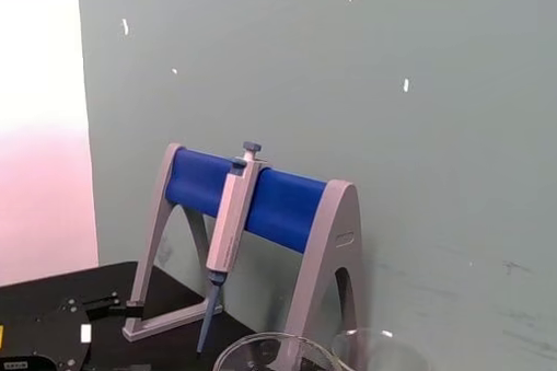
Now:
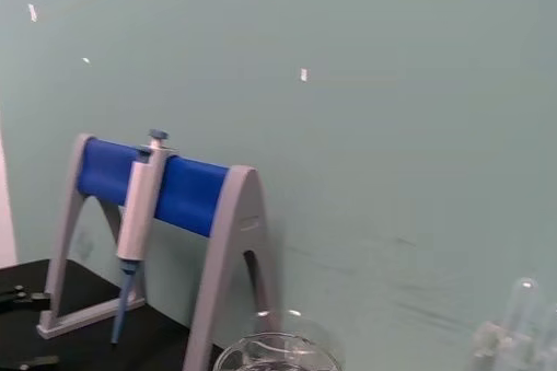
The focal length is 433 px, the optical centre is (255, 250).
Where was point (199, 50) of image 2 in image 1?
[292, 60]
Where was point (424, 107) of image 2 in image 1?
[549, 119]
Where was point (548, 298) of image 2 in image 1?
out of view
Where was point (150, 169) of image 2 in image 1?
[243, 181]
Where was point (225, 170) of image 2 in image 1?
[322, 184]
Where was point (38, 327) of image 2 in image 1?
[124, 330]
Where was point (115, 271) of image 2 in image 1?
[195, 278]
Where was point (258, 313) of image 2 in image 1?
[347, 331]
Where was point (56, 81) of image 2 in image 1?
[144, 91]
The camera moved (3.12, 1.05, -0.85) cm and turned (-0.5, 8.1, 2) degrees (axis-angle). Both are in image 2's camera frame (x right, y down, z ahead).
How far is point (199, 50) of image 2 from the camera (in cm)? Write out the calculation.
In image 1: (292, 60)
Lens distortion: small
Corrected for the turn = (292, 60) rotated by (0.5, -8.1, -2) degrees = (224, 56)
Shift in x = 224 - 199 = 25 px
Pixels from centre = 224 - 255 = -31 px
Depth = (focal length · move right - pixels from centre · move ahead) / shift = (433 · 3.12 - (-31) · (-0.85)) / 25 = (1350.96 - 26.35) / 25 = 1324.61 / 25 = 53.0 cm
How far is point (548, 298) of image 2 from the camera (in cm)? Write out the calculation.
In image 1: out of view, so can't triangulate
Estimated depth ≈ 32.8 cm
